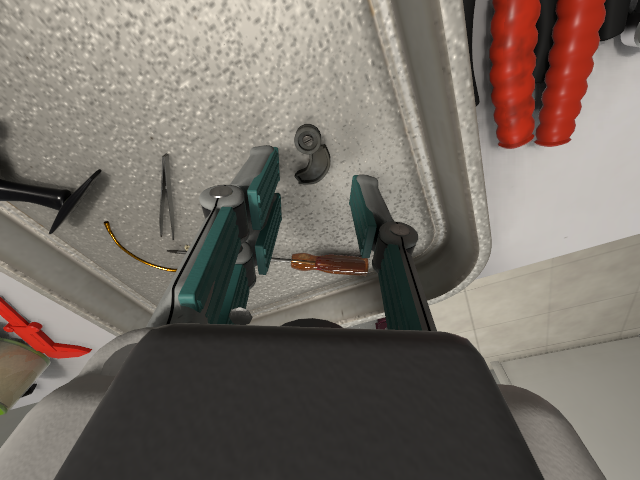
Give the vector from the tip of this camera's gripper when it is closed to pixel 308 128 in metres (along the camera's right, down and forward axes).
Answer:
(-0.004, -0.042, 0.008)

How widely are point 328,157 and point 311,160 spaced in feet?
0.033

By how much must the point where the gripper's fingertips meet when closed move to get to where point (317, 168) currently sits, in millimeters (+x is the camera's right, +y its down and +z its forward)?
(1, -26, 27)

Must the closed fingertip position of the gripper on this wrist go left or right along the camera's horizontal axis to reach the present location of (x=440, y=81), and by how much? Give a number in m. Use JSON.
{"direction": "right", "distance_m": 0.054}

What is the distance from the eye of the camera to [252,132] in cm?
14.9

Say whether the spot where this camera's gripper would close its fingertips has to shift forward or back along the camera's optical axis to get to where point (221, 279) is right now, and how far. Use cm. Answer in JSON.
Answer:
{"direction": "back", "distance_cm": 5.9}

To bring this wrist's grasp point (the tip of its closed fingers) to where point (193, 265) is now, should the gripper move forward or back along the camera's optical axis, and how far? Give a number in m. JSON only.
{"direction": "back", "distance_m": 0.068}

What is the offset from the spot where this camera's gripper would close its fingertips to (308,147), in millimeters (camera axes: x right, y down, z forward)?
(-4, -35, 17)

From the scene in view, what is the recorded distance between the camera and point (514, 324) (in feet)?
5.114

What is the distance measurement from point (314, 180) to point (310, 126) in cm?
3.2

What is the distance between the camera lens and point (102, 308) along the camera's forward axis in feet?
0.732

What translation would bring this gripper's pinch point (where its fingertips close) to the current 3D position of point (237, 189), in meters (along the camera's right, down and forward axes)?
(-0.027, 0.000, -0.039)

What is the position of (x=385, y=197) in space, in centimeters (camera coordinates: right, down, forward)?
(4.4, -2.8, 17.4)

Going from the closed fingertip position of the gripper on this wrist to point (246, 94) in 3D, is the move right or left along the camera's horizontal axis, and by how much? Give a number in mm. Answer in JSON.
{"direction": "left", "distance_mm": 36}

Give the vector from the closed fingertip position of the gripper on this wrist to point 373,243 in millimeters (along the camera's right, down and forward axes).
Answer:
(27, 20, -15)

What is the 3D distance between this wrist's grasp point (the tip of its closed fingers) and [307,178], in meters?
0.038

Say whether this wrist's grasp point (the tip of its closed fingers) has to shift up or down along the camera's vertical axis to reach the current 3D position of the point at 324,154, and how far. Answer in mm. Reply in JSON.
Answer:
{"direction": "up", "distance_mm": 32}

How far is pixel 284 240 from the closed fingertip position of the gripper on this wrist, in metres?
0.073

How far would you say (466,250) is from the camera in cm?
17.5
